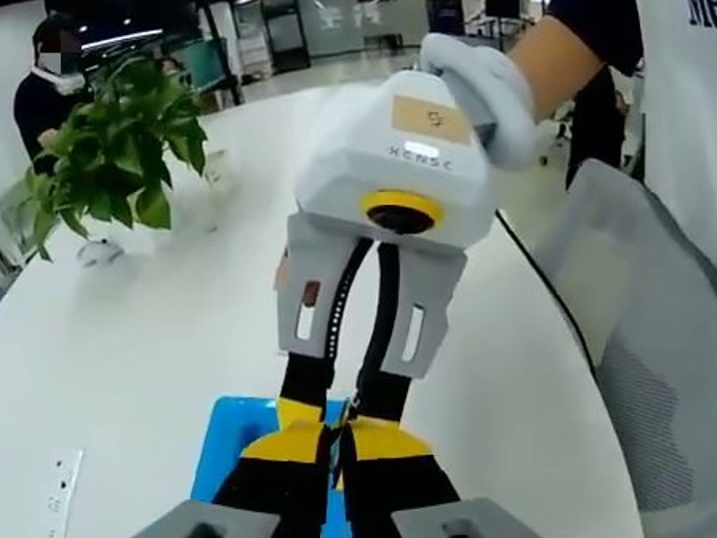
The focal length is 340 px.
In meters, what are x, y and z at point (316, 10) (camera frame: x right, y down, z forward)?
(-0.643, -4.552, 4.619)

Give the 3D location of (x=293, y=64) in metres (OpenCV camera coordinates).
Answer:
(-1.111, -3.717, 5.240)

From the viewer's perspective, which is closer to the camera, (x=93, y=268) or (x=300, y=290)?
(x=300, y=290)

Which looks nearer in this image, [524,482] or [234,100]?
[524,482]

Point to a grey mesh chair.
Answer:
(679, 367)

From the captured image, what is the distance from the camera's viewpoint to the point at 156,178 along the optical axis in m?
0.43

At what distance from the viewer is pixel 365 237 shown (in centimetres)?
15.1

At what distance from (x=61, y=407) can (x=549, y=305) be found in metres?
0.64

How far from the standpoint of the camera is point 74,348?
1.231 ft

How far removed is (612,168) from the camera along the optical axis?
0.29m

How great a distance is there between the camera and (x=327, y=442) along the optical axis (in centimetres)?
10.2

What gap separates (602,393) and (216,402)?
0.40m

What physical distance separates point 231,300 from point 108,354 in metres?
0.20

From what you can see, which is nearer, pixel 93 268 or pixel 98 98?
pixel 98 98

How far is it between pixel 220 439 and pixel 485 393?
24.2 cm

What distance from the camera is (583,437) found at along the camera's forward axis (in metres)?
0.23

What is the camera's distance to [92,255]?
1.744 ft

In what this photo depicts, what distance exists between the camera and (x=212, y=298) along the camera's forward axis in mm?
428
